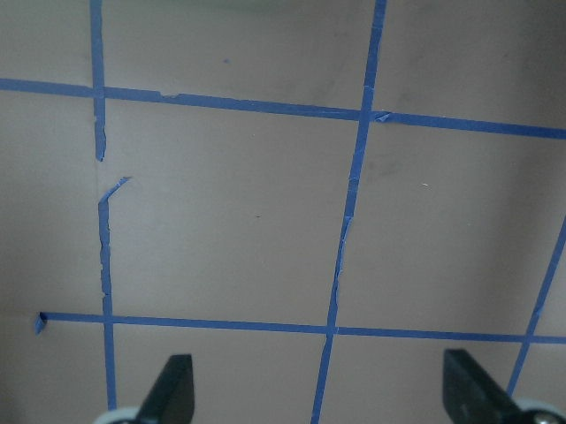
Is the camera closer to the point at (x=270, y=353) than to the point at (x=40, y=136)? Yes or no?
no

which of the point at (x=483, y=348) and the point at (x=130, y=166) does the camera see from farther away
the point at (x=483, y=348)

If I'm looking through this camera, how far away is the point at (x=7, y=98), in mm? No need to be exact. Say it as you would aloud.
three hundred sixty-two millimetres

